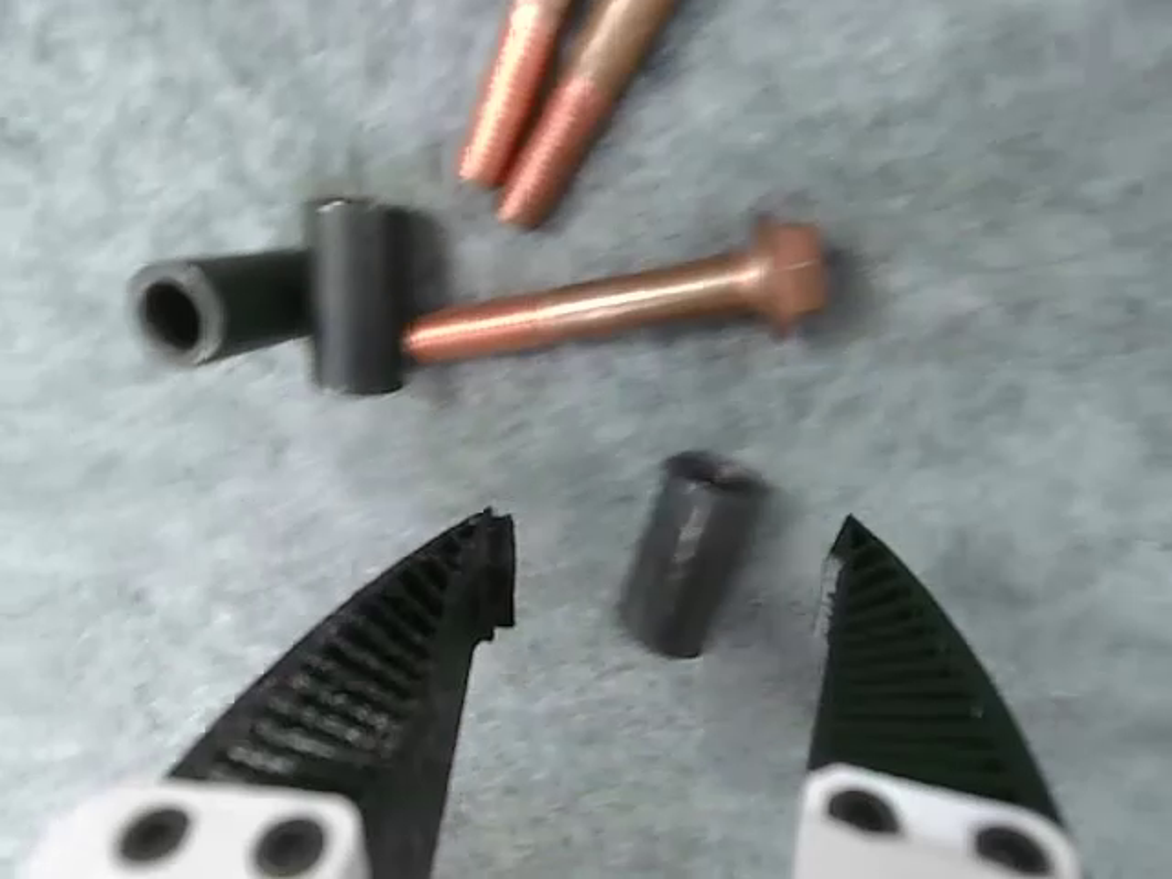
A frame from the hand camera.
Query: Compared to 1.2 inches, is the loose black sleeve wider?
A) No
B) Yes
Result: A) No
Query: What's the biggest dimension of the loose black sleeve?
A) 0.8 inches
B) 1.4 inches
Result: B) 1.4 inches
